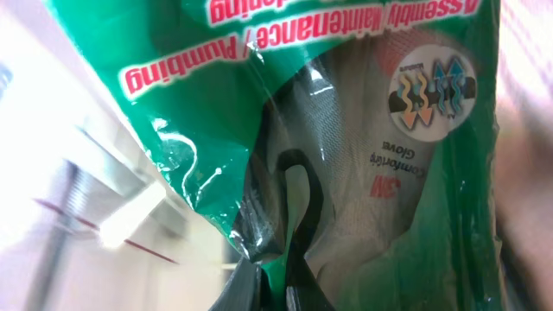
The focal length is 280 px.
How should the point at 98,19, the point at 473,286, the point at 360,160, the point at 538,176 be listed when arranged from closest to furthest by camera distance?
the point at 98,19 < the point at 360,160 < the point at 473,286 < the point at 538,176

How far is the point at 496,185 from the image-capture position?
0.257 meters

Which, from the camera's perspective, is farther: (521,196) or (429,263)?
(521,196)

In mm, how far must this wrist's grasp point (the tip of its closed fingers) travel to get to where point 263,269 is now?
23

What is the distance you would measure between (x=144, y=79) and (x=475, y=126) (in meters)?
0.102

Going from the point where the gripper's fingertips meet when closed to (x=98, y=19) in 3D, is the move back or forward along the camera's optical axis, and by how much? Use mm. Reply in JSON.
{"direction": "back", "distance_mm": 31}

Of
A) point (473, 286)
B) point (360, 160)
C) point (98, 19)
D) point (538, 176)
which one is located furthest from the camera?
point (538, 176)

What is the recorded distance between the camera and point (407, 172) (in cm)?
9.2

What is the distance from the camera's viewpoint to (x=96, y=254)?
2.704 meters

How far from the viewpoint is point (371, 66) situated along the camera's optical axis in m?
0.081

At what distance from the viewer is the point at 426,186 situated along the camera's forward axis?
0.316ft

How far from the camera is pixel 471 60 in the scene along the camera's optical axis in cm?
8.6

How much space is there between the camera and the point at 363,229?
9.2 centimetres

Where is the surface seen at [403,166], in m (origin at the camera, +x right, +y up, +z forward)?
(0.043, -0.004, 0.091)

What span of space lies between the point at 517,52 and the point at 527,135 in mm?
65

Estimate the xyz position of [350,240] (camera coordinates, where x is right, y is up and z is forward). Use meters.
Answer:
(0.025, -0.028, 0.092)

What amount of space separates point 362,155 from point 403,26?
0.127 feet

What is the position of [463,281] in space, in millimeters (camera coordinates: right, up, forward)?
(73, -49, 107)

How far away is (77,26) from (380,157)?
0.290 feet

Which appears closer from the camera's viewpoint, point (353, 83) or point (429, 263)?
point (353, 83)

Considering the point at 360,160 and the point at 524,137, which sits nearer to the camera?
the point at 360,160

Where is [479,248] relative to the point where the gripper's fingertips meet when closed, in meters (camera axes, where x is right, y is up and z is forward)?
(0.080, -0.001, 0.012)

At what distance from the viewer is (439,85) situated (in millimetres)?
86

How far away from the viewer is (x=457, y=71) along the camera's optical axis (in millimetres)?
86

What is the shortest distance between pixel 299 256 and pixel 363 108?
4.8cm

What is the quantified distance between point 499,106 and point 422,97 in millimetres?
217

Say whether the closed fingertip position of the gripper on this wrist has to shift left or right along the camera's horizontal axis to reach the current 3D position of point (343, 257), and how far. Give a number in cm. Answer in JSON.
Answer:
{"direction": "right", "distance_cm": 2.3}
